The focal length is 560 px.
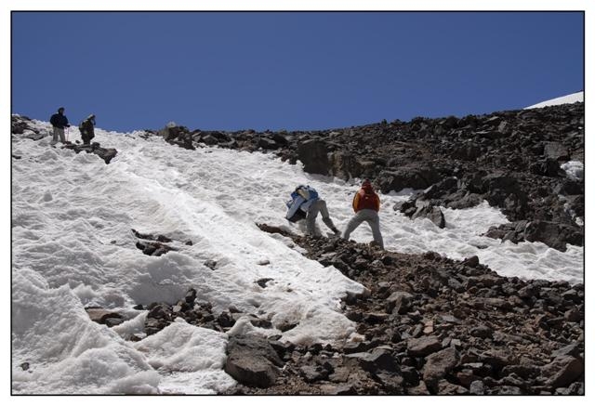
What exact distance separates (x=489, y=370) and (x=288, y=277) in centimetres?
422

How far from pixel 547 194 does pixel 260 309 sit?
13.7 meters

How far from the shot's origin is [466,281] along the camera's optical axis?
10727mm

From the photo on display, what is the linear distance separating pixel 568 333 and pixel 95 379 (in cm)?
711

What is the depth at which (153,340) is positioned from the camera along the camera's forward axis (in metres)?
7.28

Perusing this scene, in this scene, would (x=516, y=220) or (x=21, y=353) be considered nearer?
(x=21, y=353)

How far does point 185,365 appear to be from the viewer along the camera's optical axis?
6773mm

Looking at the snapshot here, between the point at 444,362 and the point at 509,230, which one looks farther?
the point at 509,230

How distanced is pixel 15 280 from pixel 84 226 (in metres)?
3.42

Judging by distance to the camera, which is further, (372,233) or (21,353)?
(372,233)

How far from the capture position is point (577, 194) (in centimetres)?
1894

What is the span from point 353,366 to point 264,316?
6.91 feet

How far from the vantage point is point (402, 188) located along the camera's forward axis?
20.2 metres

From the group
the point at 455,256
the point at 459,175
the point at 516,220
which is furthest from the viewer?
the point at 459,175

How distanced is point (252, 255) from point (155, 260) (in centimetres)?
239

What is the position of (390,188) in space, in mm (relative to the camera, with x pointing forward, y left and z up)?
(20141, -3358, 535)

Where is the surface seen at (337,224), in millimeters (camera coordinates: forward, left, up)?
(16078, -1134, -614)

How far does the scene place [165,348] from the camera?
7.18m

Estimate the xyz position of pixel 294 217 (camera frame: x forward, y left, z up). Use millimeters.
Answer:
(15305, 89, -406)

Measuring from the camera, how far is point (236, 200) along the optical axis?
16391mm

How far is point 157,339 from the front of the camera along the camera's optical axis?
7301mm

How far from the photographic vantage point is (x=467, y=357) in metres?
6.93

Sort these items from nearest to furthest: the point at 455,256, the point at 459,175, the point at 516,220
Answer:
the point at 455,256, the point at 516,220, the point at 459,175
